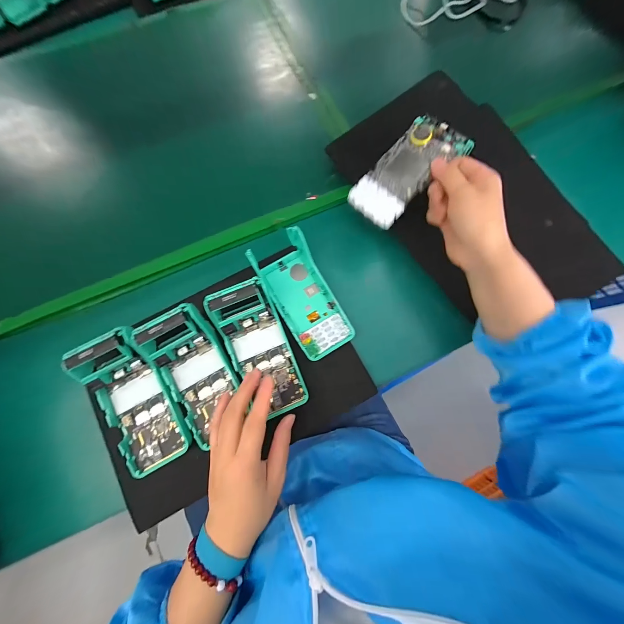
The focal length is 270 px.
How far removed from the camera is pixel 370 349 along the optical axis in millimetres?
448

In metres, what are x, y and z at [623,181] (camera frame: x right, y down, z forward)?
(0.615, -0.257, 0.525)

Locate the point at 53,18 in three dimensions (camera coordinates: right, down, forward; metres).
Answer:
(-0.500, -0.567, 0.515)

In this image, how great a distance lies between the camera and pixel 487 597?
171mm

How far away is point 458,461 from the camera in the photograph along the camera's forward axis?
602 mm

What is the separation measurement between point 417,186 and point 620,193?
0.544 metres

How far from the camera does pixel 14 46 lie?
0.510m

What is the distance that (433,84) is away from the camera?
17.30 inches

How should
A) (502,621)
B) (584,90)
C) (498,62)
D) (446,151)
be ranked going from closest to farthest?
(502,621)
(446,151)
(584,90)
(498,62)

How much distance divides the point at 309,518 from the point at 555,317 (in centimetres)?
31.9

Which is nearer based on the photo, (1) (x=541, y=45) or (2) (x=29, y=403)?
(2) (x=29, y=403)

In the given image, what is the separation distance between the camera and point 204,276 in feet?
1.344

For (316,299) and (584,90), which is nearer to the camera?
(316,299)

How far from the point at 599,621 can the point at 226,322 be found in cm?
35.7

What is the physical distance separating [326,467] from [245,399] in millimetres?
170

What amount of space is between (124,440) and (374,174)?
0.458 meters

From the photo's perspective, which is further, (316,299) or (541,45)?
(541,45)

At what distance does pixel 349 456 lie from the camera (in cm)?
38.7

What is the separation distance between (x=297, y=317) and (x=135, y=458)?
0.268 meters

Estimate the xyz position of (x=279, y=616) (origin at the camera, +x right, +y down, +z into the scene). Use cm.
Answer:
(-2.3, 21.8, 19.0)

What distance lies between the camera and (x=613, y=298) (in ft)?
3.237

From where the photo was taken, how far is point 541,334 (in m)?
0.281

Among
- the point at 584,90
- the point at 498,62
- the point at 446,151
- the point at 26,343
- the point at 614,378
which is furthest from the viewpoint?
the point at 498,62
